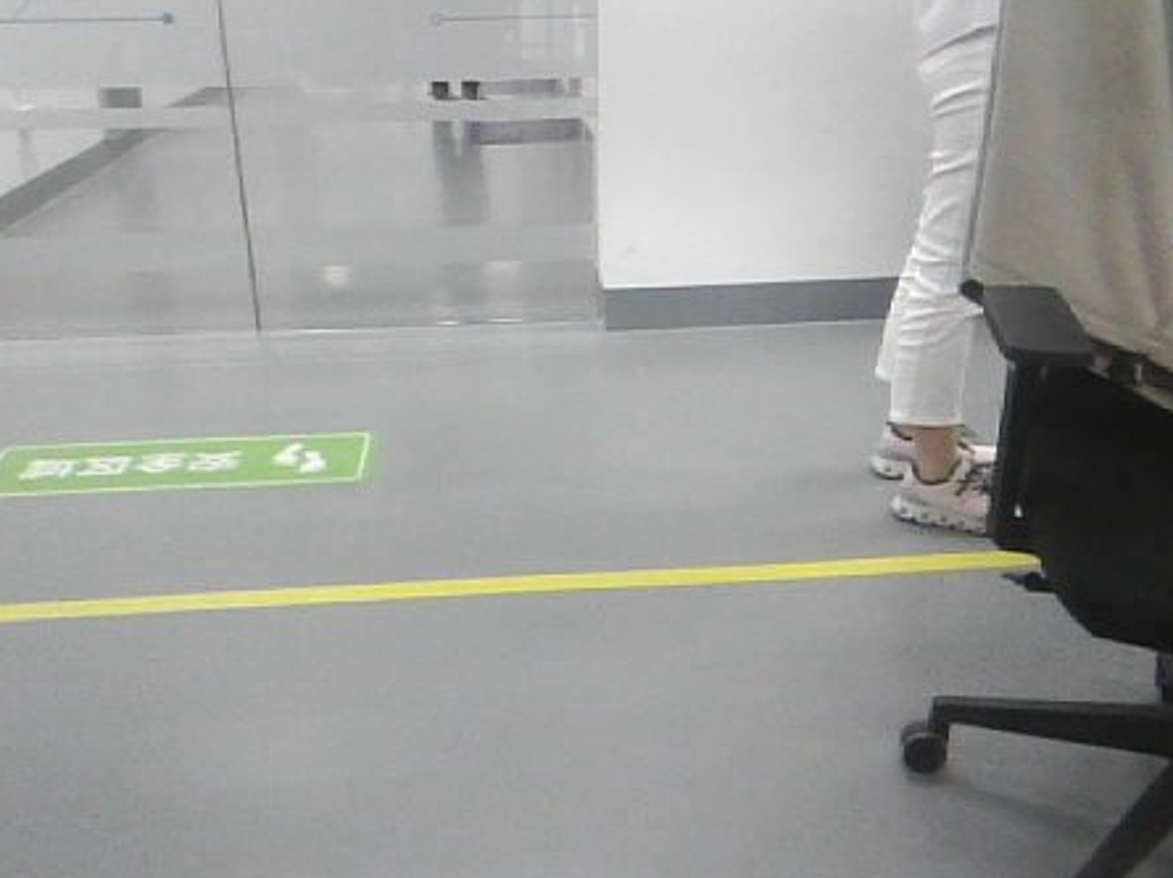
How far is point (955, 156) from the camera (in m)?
2.050
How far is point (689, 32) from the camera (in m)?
3.159
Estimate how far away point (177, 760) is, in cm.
169.6
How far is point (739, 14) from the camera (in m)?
3.225
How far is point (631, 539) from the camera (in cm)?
232.1
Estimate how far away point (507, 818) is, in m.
1.570
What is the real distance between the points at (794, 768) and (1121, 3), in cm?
93.0
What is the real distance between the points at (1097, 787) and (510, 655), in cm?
81.8
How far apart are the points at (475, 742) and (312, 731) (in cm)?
22.8
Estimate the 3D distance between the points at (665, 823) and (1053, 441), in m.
0.625
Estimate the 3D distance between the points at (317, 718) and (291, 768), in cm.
13.1
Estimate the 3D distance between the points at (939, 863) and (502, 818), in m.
0.514
